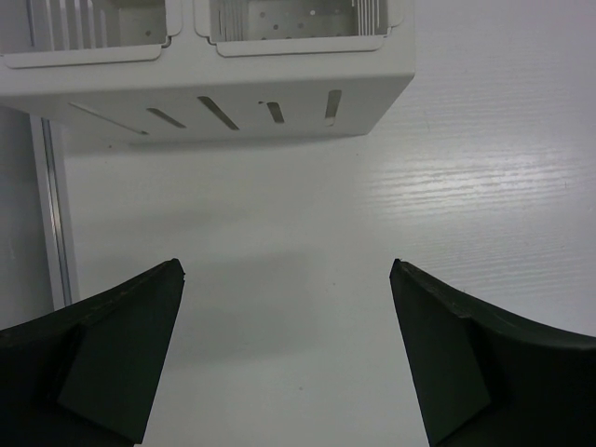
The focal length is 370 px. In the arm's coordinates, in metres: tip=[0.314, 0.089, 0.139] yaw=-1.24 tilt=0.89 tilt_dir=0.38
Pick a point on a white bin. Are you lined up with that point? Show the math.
White bin: at (233, 102)
Where the gripper would land, going straight down: (303, 251)
Offset right in the image ≈ -0.029 m
Offset up in the image ≈ 0.080 m
Image right, in the arm's axes = (cos(yaw), sin(yaw)) = (cos(-1.24), sin(-1.24)) = (0.325, -0.946)
Image up, in the arm's axes = (-sin(yaw), cos(yaw)) = (0.946, 0.325)
Move = offset right · image right + offset up · image up = -0.029 · (0.325, -0.946) + 0.080 · (0.946, 0.325) = (0.066, 0.053) m
Goal = tip + move = (0.314, 0.089) + (0.066, 0.053) = (0.380, 0.142) m
Distance to move = √(0.066² + 0.053²) = 0.085 m
Lined up (within 0.02 m)? 0.085 ≥ 0.02, so no
